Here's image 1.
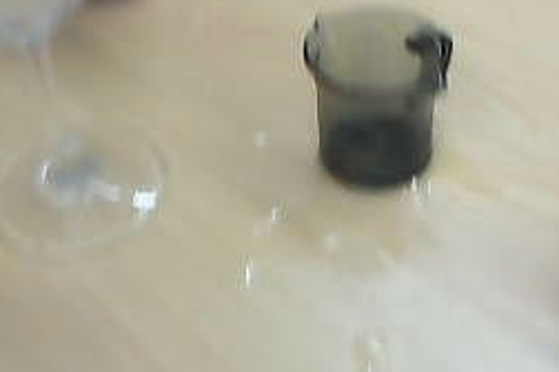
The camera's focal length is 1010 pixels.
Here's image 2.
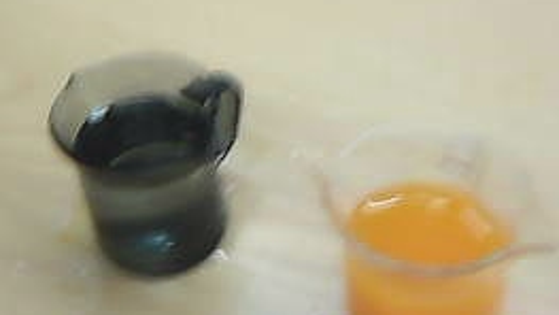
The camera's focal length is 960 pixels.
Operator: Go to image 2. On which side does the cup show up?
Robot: left
